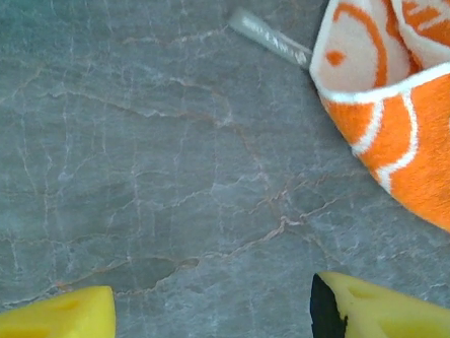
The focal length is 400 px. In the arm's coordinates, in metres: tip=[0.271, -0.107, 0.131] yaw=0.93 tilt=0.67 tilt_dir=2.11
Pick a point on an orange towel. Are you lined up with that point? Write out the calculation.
Orange towel: pixel (431, 106)
Going straight down, the gripper lands at: (148, 249)
Error right in the picture ≈ 0.157 m
Error up in the picture ≈ 0.077 m
Picture right, in the arm's axes = (cos(yaw), sin(yaw)) = (cos(0.93), sin(0.93)) = (0.598, 0.802)
Picture up, in the arm's axes = (-sin(yaw), cos(yaw)) = (-0.802, 0.598)
Move = error right * picture right + error up * picture up = 0.157 * (0.598, 0.802) + 0.077 * (-0.802, 0.598) = (0.032, 0.172) m
Goal = tip + move = (0.271, -0.107) + (0.032, 0.172) = (0.303, 0.065) m
Distance to move = sqrt(0.032^2 + 0.172^2) = 0.175 m
Lined up (within 0.02 m)? 0.175 >= 0.02, so no
